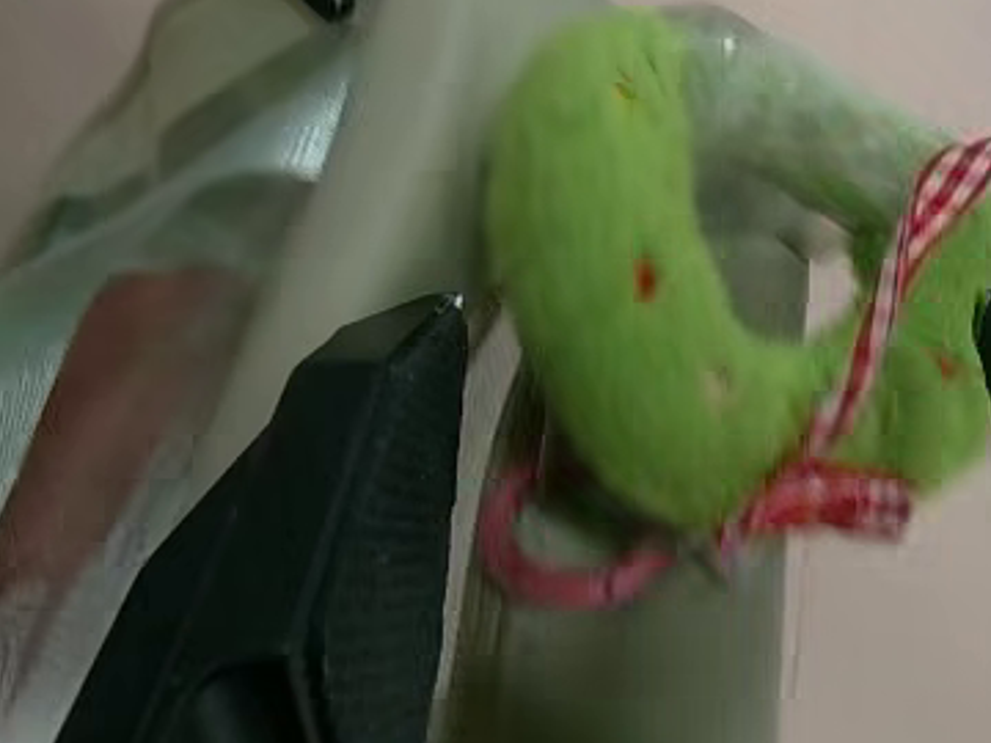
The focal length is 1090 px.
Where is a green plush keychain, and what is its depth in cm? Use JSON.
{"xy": [733, 433], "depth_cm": 11.2}
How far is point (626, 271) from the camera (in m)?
0.112
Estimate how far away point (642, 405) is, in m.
0.111
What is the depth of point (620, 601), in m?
0.124
